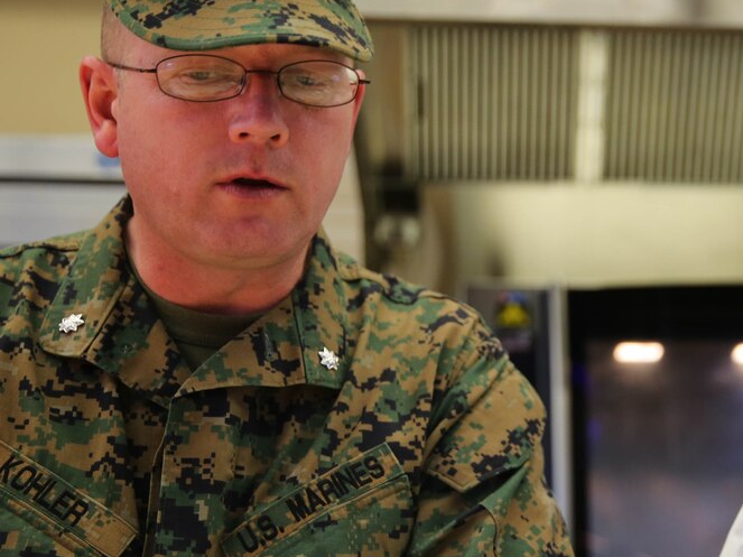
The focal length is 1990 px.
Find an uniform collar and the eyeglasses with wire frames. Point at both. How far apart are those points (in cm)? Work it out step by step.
Uniform collar: pixel (147, 346), depth ≈ 124.9 cm
Eyeglasses with wire frames: pixel (235, 80), depth ≈ 120.6 cm
Offset in the image plane ≈ 17.5 cm
Depth offset = 124.9 - 120.6 = 4.3 cm
Total distance = √(offset in the image plane² + depth offset²) = √(17.5² + 4.3²) = 18.0 cm
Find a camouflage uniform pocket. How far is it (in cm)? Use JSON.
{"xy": [322, 541], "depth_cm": 122.9}
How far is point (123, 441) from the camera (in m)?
1.222
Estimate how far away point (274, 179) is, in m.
1.206
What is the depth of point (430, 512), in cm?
126.1
